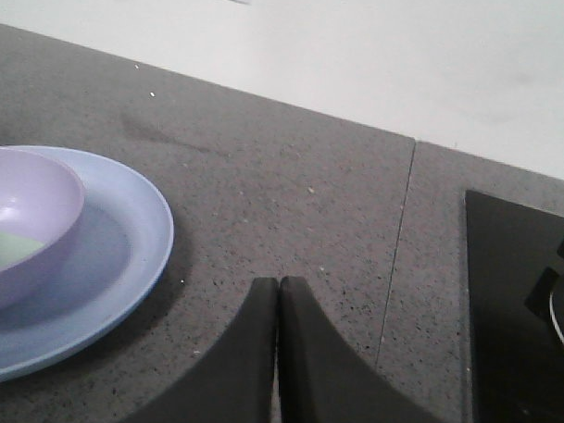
How far does the camera sit from pixel column 198, row 279, in centimeters? Just the number. 34.2
Please tell me the depth of pixel column 346, row 240 as seen from the camera. I need it in centimeters. Just the number. 40.7
Check: pixel column 157, row 384 nearer than 15 cm to camera? no
Is pixel column 405, row 267 nearer to the camera than pixel column 122, row 160, or the other way round? pixel column 405, row 267
At what distance from the camera does pixel column 34, row 140 appear, in centimeters? Just the number. 45.5
Calculate the distance from pixel column 34, row 140 to pixel column 122, row 160. I need it in centimeters. Just the number. 9.1
Could you estimate how far pixel column 296, row 393 is from the camera, in centimeters? Just the number. 7.2
